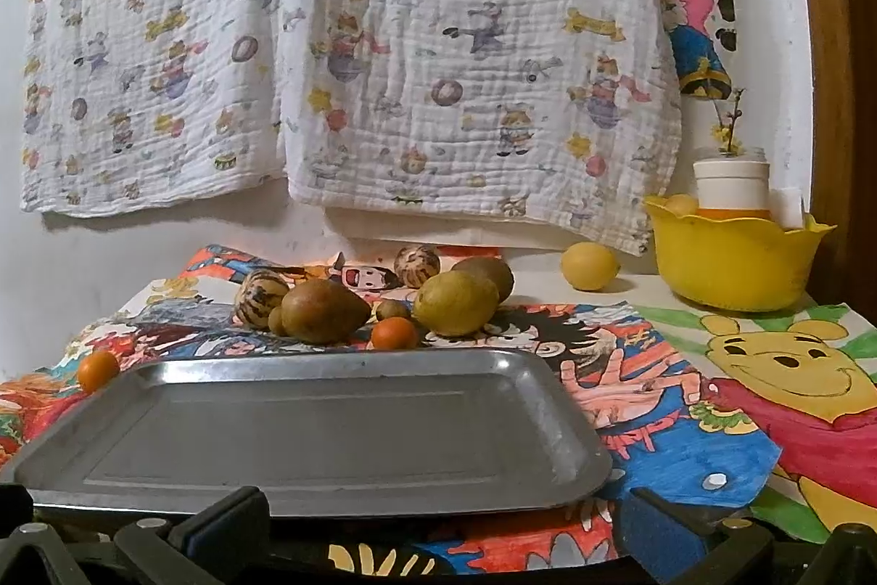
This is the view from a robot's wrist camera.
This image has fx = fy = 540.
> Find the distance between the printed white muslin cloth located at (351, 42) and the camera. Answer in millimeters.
It's 549 millimeters away.
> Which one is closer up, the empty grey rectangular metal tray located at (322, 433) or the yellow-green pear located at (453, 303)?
The nearer one is the empty grey rectangular metal tray.
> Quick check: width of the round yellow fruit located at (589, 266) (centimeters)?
Looks like 6.7 centimeters.
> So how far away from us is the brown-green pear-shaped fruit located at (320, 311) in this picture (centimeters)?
I'd estimate 41.9 centimeters.
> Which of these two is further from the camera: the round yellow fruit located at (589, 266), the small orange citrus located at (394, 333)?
The round yellow fruit.
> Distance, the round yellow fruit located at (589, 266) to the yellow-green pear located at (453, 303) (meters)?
Roughly 0.215 meters in a straight line.
